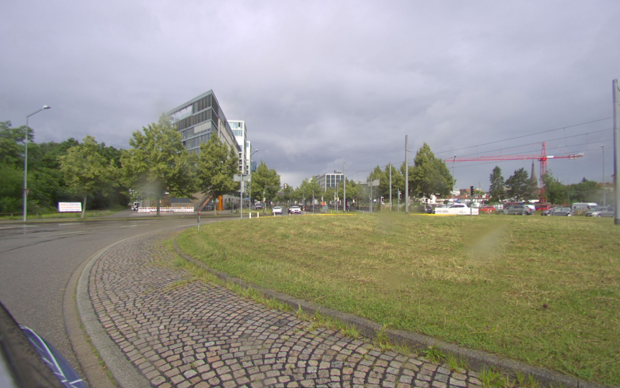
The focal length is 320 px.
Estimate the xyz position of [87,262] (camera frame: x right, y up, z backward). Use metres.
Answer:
(-5.33, -1.66, -7.90)

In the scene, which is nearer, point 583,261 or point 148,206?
point 583,261

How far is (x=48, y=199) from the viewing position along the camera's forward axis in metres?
54.8

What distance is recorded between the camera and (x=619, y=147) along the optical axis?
19104mm

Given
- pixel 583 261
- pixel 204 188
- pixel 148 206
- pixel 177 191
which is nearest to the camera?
pixel 583 261

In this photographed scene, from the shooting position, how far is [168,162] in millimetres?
41173

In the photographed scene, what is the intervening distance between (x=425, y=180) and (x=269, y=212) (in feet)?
107

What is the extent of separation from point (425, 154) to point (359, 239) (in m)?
66.1

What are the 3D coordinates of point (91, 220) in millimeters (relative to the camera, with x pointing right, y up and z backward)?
(-24016, -2997, -36197)

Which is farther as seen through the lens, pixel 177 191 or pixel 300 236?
pixel 177 191

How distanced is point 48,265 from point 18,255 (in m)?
2.70

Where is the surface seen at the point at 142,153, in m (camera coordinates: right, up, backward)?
(-19.76, 4.61, -39.15)

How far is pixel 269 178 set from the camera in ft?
253

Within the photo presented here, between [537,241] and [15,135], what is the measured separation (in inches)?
3035

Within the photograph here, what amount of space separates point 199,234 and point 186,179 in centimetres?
3141

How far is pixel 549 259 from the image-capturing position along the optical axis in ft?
21.8

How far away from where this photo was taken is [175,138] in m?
43.4

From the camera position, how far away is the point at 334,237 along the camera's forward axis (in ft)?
35.4

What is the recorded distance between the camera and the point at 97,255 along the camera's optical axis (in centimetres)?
892

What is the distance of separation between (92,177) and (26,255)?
28.1 metres

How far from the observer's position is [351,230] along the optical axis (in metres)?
13.2

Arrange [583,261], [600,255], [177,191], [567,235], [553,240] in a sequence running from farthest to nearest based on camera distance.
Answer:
1. [177,191]
2. [567,235]
3. [553,240]
4. [600,255]
5. [583,261]

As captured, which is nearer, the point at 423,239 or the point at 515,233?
the point at 423,239
